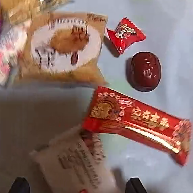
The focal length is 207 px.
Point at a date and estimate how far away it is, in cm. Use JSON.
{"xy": [144, 69], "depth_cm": 14.0}
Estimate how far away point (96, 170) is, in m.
0.118
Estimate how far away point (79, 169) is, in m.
0.121
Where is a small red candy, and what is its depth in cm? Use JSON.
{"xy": [123, 34], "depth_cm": 15.3}
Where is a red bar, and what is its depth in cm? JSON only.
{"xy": [135, 123], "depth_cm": 12.8}
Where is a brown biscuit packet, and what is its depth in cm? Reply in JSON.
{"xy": [64, 45], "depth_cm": 14.7}
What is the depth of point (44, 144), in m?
0.147
